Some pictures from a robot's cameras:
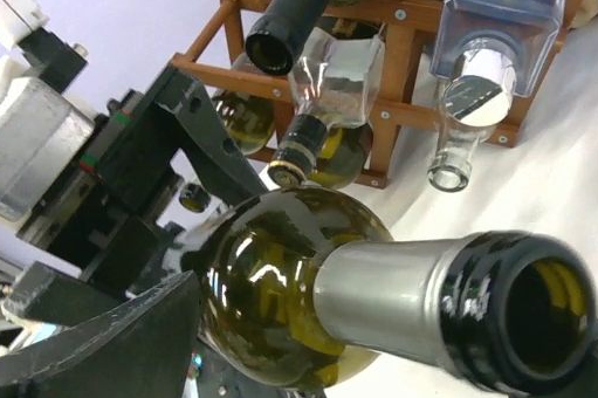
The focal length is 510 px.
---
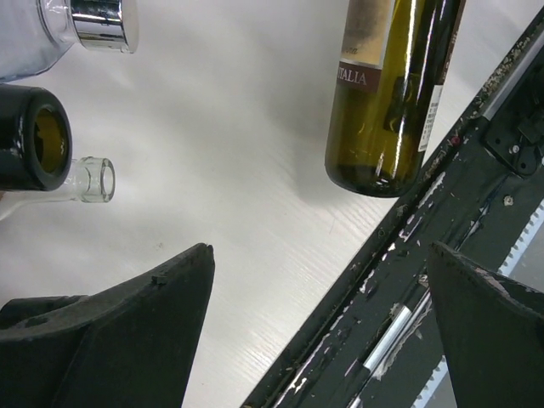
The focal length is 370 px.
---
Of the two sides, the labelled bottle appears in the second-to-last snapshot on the right.
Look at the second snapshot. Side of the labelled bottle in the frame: left.
